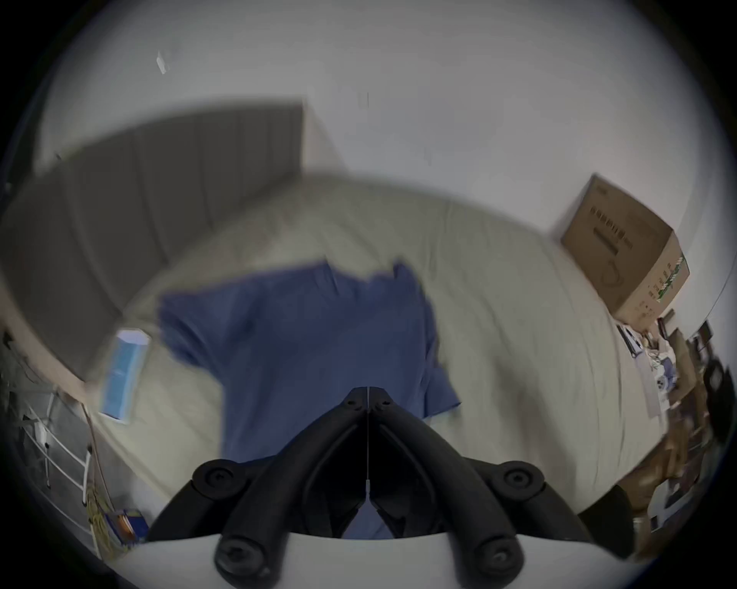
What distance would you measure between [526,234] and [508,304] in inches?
23.89

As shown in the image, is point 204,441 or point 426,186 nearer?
point 204,441

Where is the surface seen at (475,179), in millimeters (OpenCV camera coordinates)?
(515, -562, 881)

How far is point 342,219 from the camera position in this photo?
51.7cm

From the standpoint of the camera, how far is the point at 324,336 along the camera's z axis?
278 mm

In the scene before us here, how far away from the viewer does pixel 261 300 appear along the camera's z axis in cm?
29.0

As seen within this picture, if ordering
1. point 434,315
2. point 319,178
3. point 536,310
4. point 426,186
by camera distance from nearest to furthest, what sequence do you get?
point 434,315 → point 536,310 → point 319,178 → point 426,186

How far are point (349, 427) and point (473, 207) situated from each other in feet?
3.148

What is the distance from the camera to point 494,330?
369 millimetres

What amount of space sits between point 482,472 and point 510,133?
1.178m

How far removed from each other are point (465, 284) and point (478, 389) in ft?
0.758

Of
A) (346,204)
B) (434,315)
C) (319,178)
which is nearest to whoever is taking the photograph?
(434,315)

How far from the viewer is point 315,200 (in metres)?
0.565

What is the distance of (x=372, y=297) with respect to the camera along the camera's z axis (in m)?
0.338

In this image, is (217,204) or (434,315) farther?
(217,204)

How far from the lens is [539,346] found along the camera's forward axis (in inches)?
14.44

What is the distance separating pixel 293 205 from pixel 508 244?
0.704 meters

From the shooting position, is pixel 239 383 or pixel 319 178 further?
pixel 319 178

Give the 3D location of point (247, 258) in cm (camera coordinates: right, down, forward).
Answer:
(-23.3, -7.1, 37.2)

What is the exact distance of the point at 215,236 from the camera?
400mm

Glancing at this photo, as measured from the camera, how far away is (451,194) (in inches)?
33.62

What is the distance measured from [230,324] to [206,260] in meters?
0.196

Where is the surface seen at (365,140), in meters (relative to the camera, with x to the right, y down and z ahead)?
(-0.015, -0.705, 0.826)
